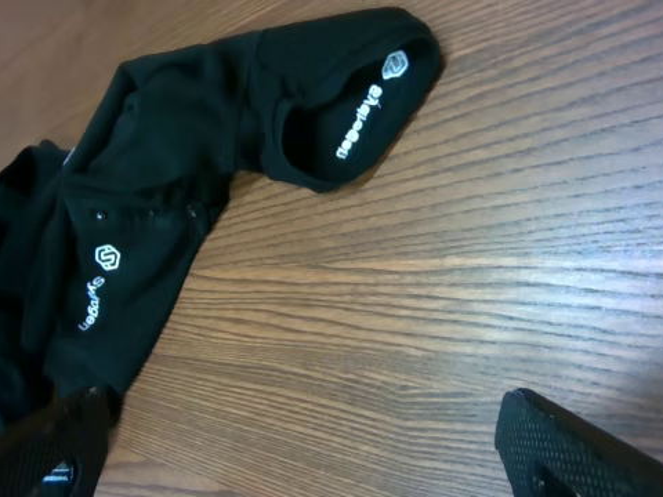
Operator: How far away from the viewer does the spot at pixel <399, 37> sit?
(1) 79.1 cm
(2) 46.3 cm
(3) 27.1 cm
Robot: 3
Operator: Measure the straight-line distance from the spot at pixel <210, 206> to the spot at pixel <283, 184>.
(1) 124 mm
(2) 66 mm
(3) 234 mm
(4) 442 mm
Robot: 2
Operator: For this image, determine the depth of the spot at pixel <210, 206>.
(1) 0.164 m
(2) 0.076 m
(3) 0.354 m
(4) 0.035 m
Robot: 3
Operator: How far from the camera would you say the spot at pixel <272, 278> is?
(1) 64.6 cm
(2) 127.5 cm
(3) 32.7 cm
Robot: 3
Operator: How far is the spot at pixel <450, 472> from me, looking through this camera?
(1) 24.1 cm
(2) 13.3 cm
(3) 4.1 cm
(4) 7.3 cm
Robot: 1
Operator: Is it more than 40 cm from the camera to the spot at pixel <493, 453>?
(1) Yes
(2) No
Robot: 2
